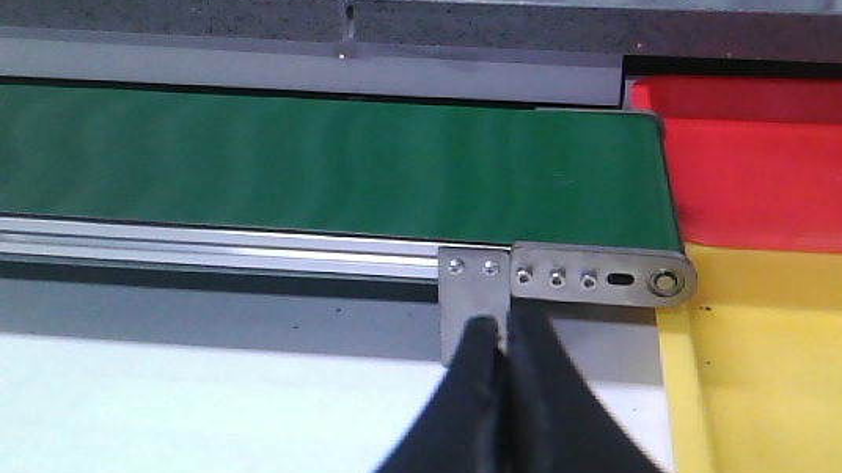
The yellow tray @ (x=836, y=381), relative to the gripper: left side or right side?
right
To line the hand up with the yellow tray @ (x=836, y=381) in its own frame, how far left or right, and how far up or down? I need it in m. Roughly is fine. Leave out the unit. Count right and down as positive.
[0.15, 0.15]
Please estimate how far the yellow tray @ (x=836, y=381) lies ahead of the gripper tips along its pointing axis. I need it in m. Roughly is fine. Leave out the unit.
0.21
